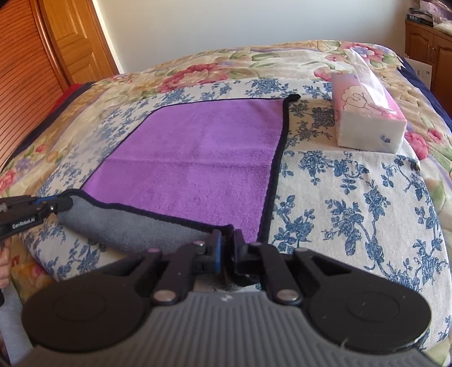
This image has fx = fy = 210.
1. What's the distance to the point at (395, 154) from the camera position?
approx. 18.9 centimeters
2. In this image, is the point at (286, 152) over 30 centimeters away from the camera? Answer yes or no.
no
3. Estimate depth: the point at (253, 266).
approx. 9.0 centimeters
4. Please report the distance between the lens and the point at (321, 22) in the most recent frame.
approx. 101.6 centimeters
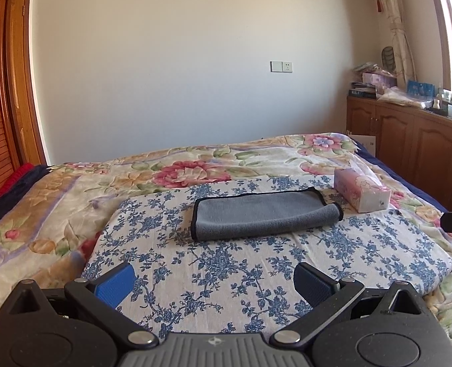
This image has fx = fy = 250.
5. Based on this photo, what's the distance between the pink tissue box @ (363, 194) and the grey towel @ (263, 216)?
approx. 22.7 centimeters
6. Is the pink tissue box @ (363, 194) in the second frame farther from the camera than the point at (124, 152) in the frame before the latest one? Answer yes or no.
yes
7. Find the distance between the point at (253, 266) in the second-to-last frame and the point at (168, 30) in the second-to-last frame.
approx. 182.0 centimeters
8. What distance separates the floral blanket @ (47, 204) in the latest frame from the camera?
approx. 59.9 centimeters
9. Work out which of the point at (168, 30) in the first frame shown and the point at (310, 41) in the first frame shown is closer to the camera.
the point at (310, 41) in the first frame shown
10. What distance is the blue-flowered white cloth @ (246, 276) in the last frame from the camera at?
approx. 34.0 centimeters
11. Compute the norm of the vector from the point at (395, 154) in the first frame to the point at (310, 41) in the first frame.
approx. 69.5 centimeters
